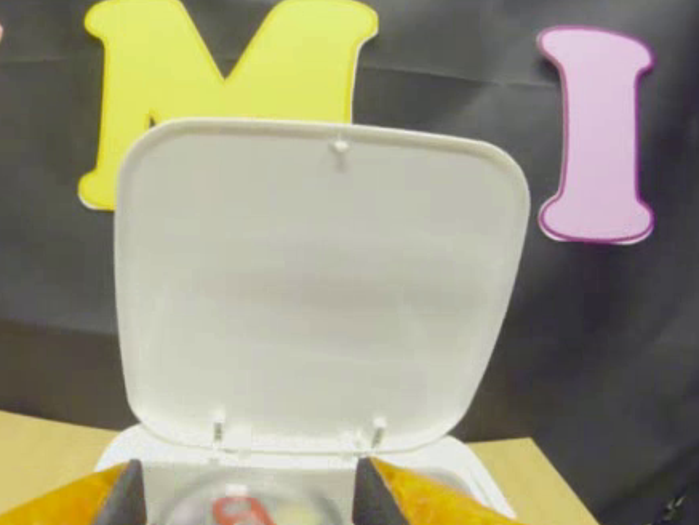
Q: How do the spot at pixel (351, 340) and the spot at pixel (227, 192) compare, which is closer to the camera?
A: The spot at pixel (227, 192) is in front.
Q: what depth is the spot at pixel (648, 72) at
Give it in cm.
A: 54.1 centimeters from the camera.
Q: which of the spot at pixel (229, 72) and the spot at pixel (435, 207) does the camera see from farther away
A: Farther: the spot at pixel (229, 72)
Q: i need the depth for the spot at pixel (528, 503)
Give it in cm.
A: Close to 58.3 centimeters.
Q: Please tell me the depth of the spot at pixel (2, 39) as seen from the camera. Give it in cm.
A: 48.7 centimeters or so.
